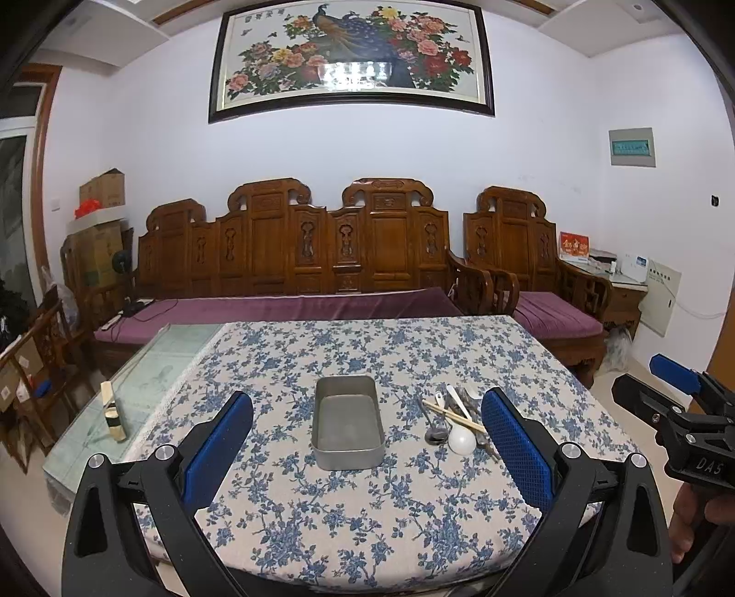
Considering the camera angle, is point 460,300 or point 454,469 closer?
point 454,469

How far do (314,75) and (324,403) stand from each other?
5.794ft

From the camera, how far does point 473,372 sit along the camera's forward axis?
26.85 inches

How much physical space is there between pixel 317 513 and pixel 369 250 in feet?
4.578

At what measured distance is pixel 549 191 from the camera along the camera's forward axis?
4.896 ft

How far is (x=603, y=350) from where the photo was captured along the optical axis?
1.140 meters

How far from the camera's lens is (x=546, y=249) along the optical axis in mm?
1569

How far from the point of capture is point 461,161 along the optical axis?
1.466 m

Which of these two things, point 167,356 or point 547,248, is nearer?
point 167,356

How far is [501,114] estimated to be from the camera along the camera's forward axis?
1335 millimetres

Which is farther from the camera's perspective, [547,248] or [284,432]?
[547,248]

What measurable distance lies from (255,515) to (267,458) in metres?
0.124

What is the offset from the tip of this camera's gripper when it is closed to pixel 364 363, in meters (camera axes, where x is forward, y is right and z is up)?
(0.608, -0.006, -0.099)

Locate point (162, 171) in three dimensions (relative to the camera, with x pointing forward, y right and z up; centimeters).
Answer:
(139.1, -141.7, 97.7)

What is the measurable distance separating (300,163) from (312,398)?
1.394 metres

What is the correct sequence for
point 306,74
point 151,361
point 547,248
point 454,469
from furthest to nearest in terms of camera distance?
point 547,248, point 306,74, point 151,361, point 454,469

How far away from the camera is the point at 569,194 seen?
1.486m

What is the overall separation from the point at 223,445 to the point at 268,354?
732 mm

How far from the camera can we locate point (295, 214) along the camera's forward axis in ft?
5.029

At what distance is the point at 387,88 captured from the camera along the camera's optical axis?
4.223 feet

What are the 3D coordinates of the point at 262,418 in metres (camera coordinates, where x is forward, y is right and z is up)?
(0.536, -0.221, -0.223)

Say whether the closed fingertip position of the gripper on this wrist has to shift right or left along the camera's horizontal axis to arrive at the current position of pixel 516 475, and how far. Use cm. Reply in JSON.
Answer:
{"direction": "right", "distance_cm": 5.2}

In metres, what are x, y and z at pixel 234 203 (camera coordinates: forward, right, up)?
(1.497, -0.812, 0.667)

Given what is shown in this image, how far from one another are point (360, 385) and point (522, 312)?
97.9 cm

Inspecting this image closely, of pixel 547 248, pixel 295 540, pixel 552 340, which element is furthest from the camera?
pixel 547 248

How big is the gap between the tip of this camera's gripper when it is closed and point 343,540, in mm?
335

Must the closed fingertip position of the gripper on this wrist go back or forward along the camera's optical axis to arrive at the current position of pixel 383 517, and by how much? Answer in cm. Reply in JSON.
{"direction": "forward", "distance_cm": 20.8}
